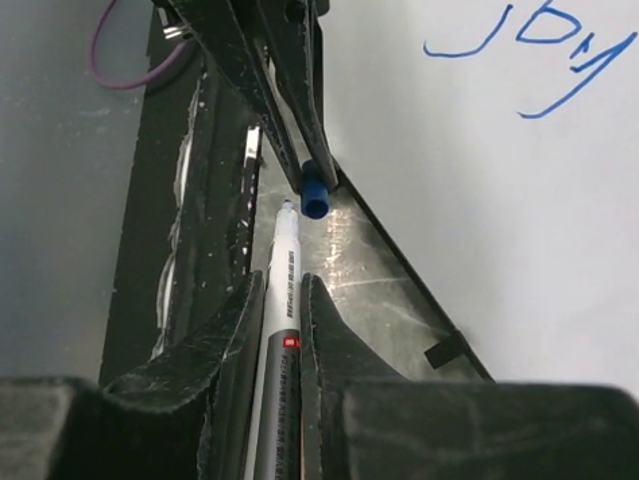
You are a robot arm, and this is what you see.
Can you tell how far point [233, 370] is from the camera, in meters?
0.089 m.

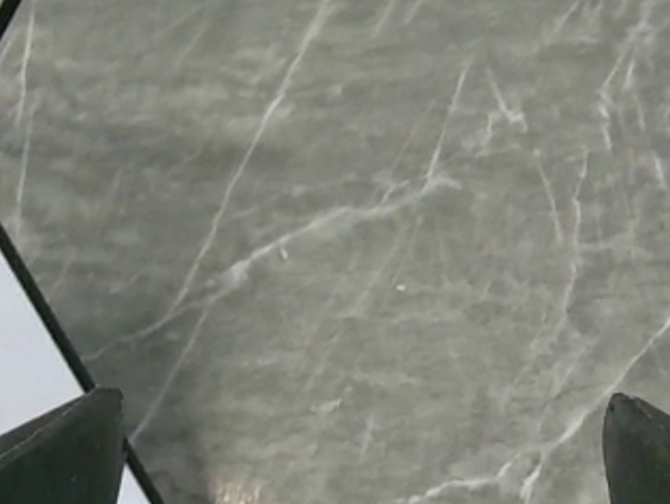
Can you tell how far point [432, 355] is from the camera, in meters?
0.492 m.

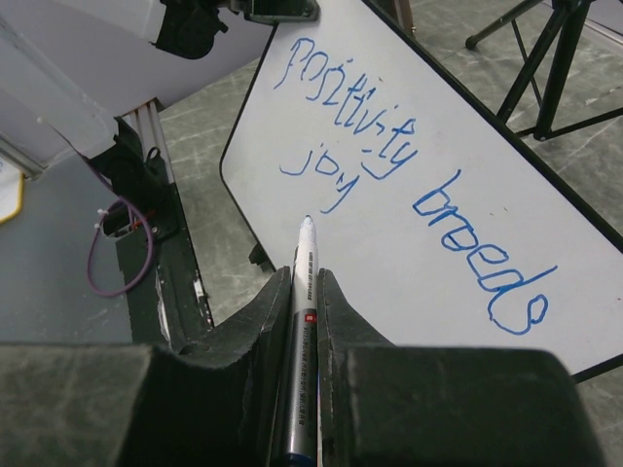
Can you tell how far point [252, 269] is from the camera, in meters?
0.548 m.

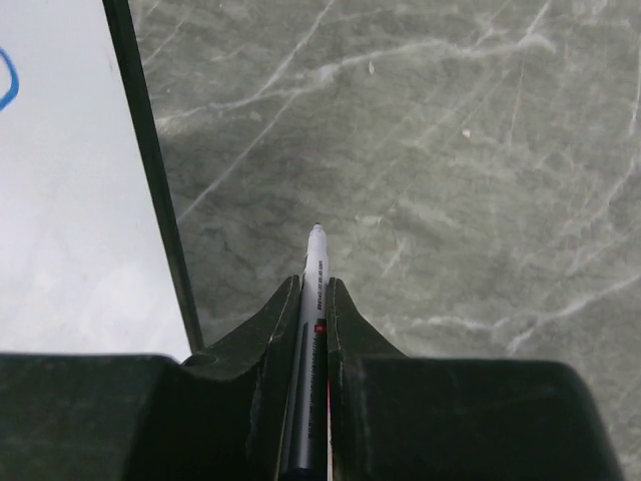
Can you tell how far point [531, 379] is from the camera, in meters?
0.033 m.

